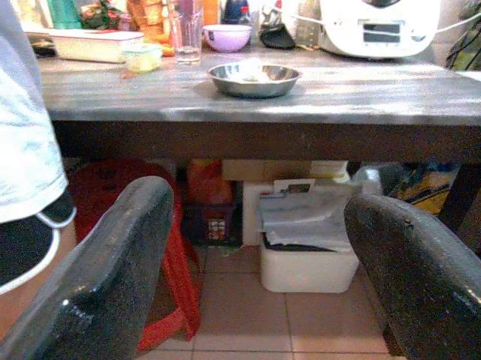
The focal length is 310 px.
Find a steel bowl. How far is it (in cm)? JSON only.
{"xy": [256, 85], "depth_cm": 46.9}
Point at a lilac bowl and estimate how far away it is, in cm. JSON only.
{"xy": [224, 37], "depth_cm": 85.0}
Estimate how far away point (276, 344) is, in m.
0.892
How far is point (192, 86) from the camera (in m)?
0.558
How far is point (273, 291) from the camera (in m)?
1.044
